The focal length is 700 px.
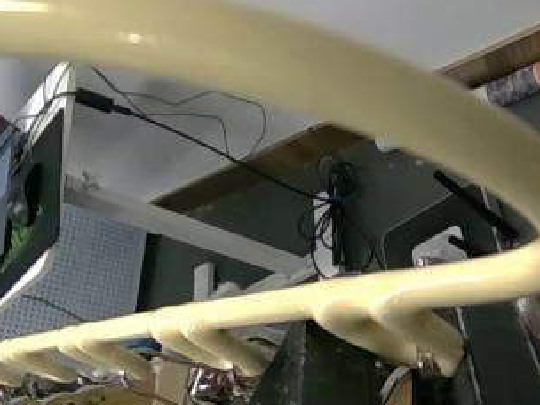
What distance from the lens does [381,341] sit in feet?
0.242

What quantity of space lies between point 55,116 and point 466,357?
1085mm

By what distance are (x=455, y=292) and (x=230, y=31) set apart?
0.105 ft

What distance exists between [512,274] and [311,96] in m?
0.025

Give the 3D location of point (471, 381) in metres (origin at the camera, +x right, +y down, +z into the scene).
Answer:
(0.020, 0.018, 0.068)

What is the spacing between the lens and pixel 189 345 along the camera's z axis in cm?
9.1

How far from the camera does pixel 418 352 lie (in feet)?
0.243

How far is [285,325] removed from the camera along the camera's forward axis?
3.27 inches

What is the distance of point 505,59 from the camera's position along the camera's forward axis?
44.97 inches

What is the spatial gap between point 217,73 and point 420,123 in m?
0.016

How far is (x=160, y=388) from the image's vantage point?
106 millimetres

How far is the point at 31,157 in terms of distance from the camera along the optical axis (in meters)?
1.105

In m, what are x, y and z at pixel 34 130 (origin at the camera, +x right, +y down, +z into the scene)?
(-0.371, -0.114, 1.134)

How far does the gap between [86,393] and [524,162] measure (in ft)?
0.272

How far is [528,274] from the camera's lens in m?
0.061

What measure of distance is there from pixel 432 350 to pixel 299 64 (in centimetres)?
3.6

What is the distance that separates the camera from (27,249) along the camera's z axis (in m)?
1.025

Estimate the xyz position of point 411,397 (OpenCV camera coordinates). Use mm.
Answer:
(16, 22, 79)
